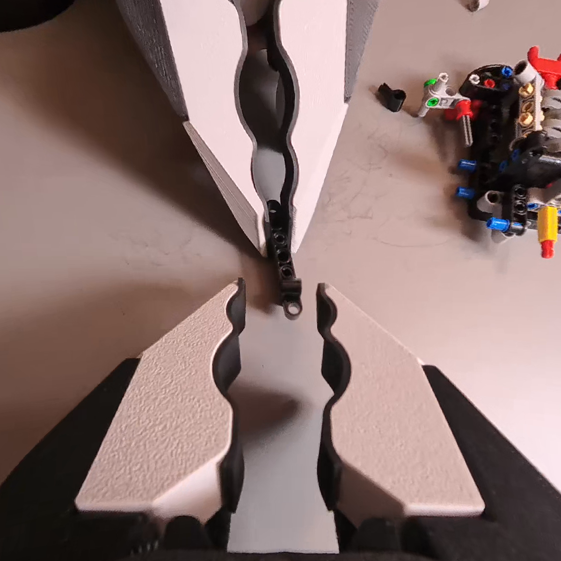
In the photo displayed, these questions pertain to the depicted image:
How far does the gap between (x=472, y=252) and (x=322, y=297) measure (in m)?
0.110

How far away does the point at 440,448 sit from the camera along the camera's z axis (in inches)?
2.70

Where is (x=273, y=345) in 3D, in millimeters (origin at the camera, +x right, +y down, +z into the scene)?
(-3, 31, 171)

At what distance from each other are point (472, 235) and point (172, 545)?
19.5cm

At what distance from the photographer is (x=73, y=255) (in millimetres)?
179

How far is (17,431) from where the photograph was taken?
0.497 feet

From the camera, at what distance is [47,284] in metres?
0.174

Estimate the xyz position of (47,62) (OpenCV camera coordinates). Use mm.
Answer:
(-122, -111, 214)

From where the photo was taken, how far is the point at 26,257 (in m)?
0.177

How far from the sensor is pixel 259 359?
16.9 centimetres

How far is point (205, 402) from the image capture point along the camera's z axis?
0.262 ft

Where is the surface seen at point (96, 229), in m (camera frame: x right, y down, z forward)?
(-0.087, -0.022, 0.185)

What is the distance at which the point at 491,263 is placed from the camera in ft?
0.633

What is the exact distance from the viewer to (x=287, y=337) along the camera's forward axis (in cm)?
17.3
